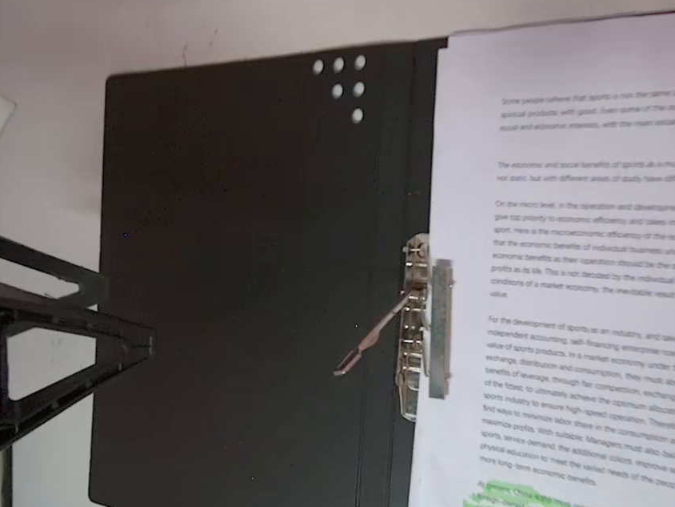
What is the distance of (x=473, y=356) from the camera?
284 mm

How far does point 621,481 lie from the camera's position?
0.799ft

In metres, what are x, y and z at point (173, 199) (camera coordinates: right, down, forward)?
(-0.113, -0.035, 0.403)

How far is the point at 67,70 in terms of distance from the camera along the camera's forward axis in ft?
1.54

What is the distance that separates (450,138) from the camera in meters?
0.30

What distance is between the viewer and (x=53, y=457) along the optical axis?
464 mm

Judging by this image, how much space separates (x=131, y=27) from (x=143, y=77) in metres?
0.04

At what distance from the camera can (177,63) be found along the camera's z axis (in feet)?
1.33

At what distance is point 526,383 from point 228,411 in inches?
7.93

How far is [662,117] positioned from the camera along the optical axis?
24.2cm

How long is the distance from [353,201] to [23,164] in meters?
0.32

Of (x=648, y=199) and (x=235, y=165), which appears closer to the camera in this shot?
(x=648, y=199)

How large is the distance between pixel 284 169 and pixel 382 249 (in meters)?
0.09

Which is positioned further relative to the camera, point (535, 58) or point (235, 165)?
point (235, 165)

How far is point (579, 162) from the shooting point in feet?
0.86

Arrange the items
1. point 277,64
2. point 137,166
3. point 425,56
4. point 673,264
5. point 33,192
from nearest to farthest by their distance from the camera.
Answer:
1. point 673,264
2. point 425,56
3. point 277,64
4. point 137,166
5. point 33,192

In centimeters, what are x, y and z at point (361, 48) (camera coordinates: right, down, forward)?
(1.6, -11.4, 32.9)

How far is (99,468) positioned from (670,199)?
0.43 metres

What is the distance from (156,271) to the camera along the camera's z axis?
409 millimetres

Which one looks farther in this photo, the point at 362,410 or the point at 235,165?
the point at 235,165

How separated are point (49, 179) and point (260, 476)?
0.954ft

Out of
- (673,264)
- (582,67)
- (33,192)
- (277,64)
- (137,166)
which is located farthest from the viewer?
(33,192)

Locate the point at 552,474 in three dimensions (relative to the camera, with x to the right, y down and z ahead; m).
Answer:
(0.110, 0.106, 0.260)
